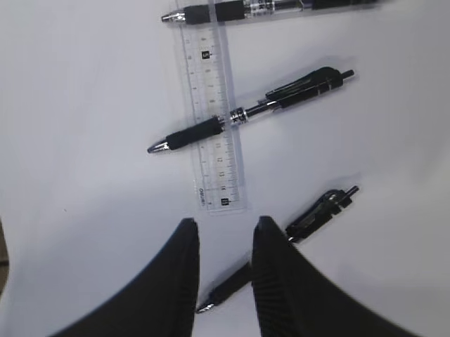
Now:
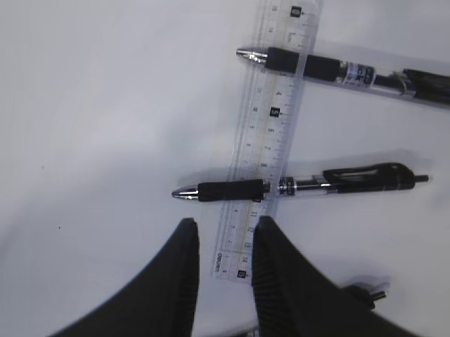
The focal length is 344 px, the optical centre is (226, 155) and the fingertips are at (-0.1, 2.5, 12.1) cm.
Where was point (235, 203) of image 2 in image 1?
[199, 141]
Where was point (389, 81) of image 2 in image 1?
[287, 3]
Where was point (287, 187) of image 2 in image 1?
[238, 115]
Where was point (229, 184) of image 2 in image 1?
[191, 129]
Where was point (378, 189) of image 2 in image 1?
[314, 94]
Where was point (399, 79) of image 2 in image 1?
out of view
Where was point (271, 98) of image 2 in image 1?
[199, 45]
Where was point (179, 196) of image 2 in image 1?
[154, 151]
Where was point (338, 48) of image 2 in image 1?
out of view
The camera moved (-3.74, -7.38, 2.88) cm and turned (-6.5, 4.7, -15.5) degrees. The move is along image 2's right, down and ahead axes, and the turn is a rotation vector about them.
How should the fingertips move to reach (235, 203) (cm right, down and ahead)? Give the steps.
In image 1: (199, 141)
Lens distortion: small
With the camera's turn undone = (199, 141) rotated by (6.5, -4.7, 15.5) degrees = (180, 91)
Parallax in y = 91 - 203 = -112 px
Pixels from centre = 91 - 155 = -64 px
Depth = (focal length × move down - pixels from centre × move ahead) / parallax = (344 × (-7.38) - (-64) × 2.88) / (-112) = (-2538.72 - (-184.32)) / (-112) = -2354.4 / (-112) = 21.0 cm
Right of the camera = (x - centre x) × depth / focal length = (235 - 226) × 21.0 / 344 = 0.5 cm
Down from the camera = (y - centre y) × depth / focal length = (203 - 155) × 21.0 / 344 = 2.9 cm
From the fingertips = (right, down, depth) - fingertips = (0.5, 2.9, 21.0) - (-0.1, 2.5, 12.1) = (0.6, 0.4, 8.9) cm
Between the fingers? no
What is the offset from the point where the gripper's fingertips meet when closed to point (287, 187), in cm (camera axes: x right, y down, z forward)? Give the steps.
In image 1: (238, 115)
Lens distortion: small
With the camera's turn undone = (238, 115) rotated by (6.5, -4.7, 15.5) degrees = (226, 76)
Parallax in y = 76 - 187 = -111 px
Pixels from centre = 76 - 155 = -79 px
Depth = (focal length × move down - pixels from centre × move ahead) / parallax = (344 × (-7.38) - (-79) × 2.88) / (-111) = (-2538.72 - (-227.52)) / (-111) = -2311.2 / (-111) = 20.8 cm
Right of the camera = (x - centre x) × depth / focal length = (287 - 226) × 20.8 / 344 = 3.7 cm
Down from the camera = (y - centre y) × depth / focal length = (187 - 155) × 20.8 / 344 = 1.9 cm
From the fingertips = (right, down, depth) - fingertips = (3.7, 1.9, 20.8) - (-0.1, 2.5, 12.1) = (3.8, -0.6, 8.7) cm
Between the fingers? no
